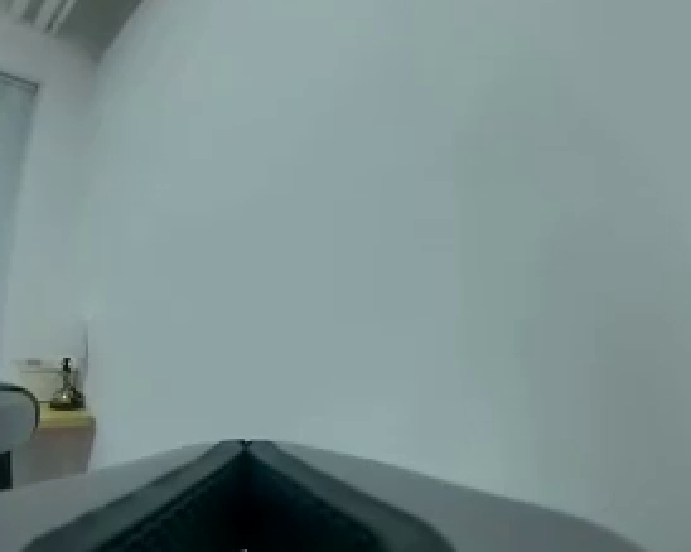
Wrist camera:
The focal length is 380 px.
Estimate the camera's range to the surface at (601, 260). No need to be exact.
0.42 m.
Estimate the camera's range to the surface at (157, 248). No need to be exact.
0.99 m.
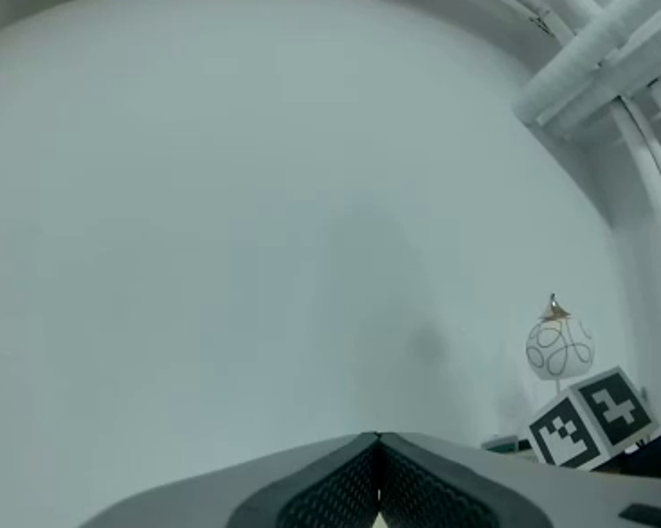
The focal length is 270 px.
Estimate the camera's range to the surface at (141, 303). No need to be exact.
0.49 m.
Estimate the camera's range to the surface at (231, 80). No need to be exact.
0.70 m.
